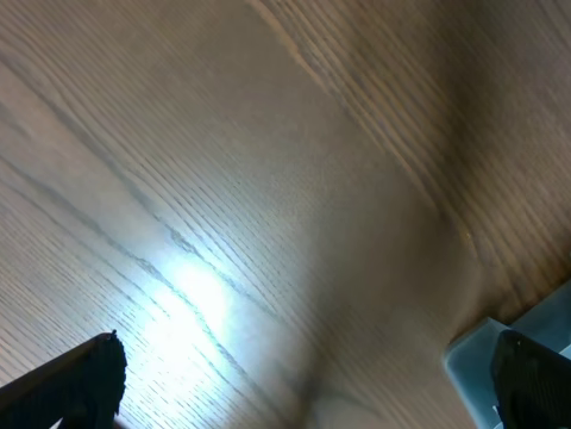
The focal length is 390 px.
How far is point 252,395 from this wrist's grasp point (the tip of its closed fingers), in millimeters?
343

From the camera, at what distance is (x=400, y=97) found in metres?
0.354

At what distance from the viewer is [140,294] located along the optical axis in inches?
14.99

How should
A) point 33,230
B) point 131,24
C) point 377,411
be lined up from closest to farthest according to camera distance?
point 131,24 → point 33,230 → point 377,411

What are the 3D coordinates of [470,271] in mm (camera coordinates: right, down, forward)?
(187, 57, 382)

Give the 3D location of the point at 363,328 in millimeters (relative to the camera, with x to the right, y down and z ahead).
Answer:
(79, 116, 390)

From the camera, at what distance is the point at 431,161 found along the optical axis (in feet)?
1.195

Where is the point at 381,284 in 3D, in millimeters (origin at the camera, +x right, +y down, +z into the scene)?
(96, 70, 383)

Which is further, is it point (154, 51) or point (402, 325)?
point (402, 325)

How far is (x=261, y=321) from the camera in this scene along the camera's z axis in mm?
386

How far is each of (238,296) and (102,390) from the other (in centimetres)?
29.7

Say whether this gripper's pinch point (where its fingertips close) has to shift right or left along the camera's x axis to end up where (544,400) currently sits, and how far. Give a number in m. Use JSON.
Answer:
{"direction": "right", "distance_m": 0.050}

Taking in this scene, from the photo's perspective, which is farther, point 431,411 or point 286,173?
point 431,411

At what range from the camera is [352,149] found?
361 mm

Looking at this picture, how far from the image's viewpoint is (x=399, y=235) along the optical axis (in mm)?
375

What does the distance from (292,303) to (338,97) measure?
0.202 m

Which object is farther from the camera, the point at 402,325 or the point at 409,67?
the point at 402,325

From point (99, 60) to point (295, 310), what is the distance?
293mm

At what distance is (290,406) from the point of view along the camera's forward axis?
15.85 inches

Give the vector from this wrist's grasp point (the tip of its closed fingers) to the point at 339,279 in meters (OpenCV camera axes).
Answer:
(0.051, 0.030, 0.286)

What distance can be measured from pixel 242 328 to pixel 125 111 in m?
0.232

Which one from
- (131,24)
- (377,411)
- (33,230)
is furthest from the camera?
(377,411)

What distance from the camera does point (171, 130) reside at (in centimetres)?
35.6

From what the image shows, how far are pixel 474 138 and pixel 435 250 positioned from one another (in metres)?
0.114

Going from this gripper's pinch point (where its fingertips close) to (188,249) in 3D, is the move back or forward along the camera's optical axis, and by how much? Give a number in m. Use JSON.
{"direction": "forward", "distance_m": 0.279}

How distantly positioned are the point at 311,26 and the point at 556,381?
0.339 metres

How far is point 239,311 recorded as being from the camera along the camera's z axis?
15.14 inches
